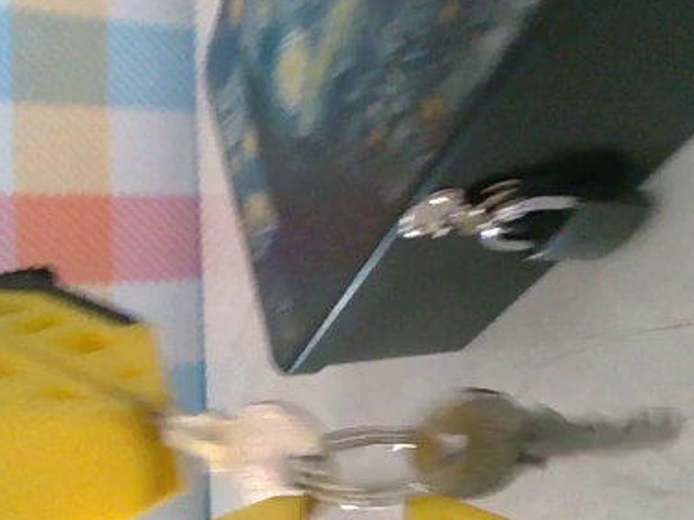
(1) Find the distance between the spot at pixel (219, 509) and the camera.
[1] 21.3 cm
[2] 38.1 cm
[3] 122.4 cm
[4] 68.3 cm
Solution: 4
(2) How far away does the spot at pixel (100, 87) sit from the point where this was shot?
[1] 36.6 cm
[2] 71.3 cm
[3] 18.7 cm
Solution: 2
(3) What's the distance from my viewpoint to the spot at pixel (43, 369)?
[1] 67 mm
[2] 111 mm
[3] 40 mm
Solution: 2
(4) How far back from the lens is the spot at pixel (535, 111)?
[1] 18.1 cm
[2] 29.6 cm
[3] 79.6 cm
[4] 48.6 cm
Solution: 1
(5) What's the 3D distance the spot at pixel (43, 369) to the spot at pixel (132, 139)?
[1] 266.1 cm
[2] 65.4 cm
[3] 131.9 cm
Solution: 2
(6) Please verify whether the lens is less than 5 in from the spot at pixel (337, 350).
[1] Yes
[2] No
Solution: 2
